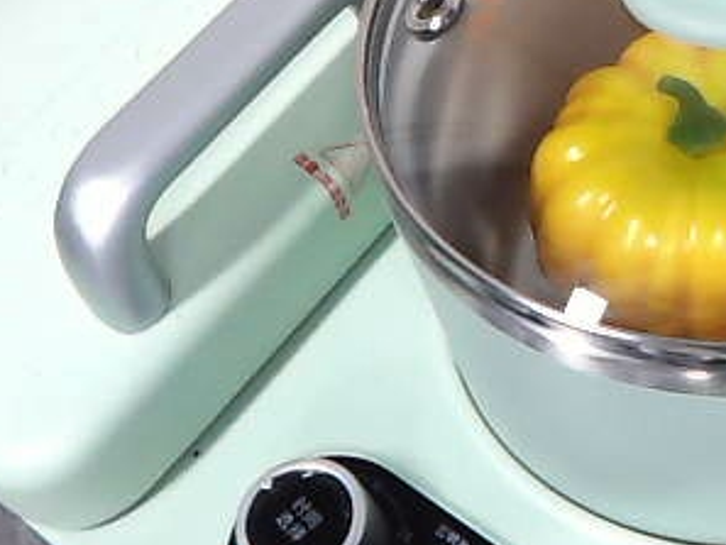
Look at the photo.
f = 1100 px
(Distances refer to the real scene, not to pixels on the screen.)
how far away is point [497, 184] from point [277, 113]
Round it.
Around 7 centimetres.
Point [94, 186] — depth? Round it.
Its depth is about 27 centimetres.
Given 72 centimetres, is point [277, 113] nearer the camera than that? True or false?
True.
